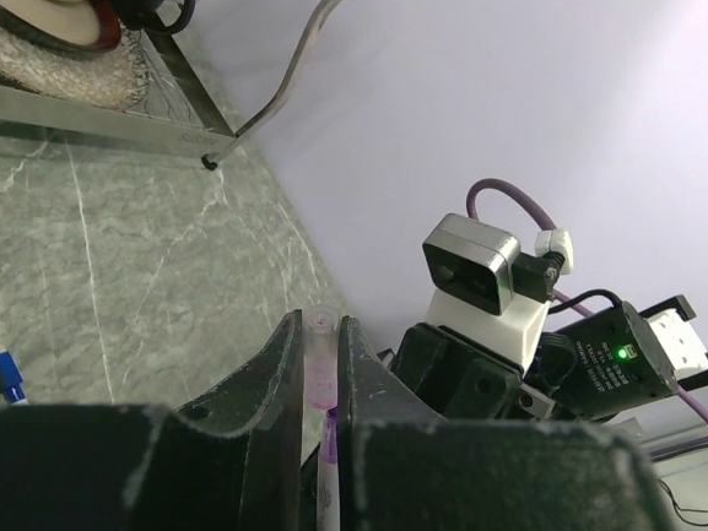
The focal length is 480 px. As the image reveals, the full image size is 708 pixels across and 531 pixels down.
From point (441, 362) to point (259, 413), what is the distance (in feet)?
0.578

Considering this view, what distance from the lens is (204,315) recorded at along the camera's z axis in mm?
497

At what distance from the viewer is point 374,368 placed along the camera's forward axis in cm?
9.9

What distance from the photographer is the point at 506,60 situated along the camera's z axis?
714mm

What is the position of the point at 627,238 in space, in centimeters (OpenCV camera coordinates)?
(40.2, -4.0, 70.8)

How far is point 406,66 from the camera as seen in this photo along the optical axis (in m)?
0.757

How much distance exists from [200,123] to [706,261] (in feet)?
2.376

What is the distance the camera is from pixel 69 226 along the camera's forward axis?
408 millimetres

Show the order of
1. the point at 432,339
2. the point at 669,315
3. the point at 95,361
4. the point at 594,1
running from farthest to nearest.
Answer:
the point at 594,1 → the point at 669,315 → the point at 95,361 → the point at 432,339

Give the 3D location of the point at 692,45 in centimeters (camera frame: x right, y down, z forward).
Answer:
(45.3, -29.4, 64.6)

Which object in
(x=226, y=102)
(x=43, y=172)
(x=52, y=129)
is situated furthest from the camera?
(x=226, y=102)

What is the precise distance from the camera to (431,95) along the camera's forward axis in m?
0.754

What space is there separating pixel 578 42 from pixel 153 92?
580 mm

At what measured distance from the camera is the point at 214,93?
0.766 m

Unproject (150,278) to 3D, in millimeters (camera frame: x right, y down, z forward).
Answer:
(-197, 13, 459)

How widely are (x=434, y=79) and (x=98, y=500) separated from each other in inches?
31.20

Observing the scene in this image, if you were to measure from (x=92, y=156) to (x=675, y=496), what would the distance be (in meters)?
0.915

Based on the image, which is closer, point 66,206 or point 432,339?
point 432,339

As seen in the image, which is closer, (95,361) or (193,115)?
(95,361)

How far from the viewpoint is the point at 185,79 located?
62.1cm

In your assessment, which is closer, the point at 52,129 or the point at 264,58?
the point at 52,129

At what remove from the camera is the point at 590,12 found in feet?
2.204

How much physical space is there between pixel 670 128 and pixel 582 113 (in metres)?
0.117
